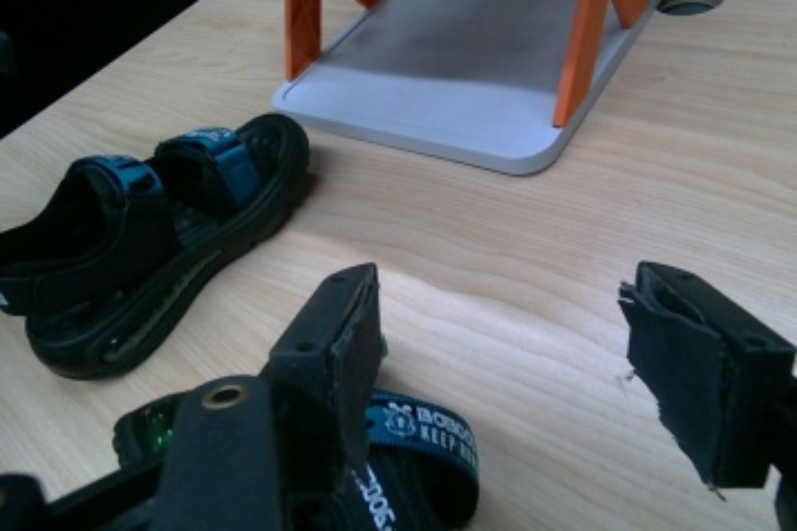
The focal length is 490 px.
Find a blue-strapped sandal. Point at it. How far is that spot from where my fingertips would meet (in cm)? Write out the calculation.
Where the fingertips would meet: pixel (503, 290), depth ≈ 11.2 cm
Blue-strapped sandal: pixel (148, 249), depth ≈ 25.4 cm
Forward = object depth - fingertip depth = 25.4 - 11.2 = 14.2 cm
Right of the fingertips ≈ -17.5 cm
Down from the fingertips ≈ -1.3 cm
Total distance = sqrt(forward^2 + right^2 + down^2) = sqrt(14.2^2 + (-17.5)^2 + (-1.3)^2) = 22.6 cm
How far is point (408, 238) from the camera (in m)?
0.276
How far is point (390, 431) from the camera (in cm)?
14.1
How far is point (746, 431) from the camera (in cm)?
7.1
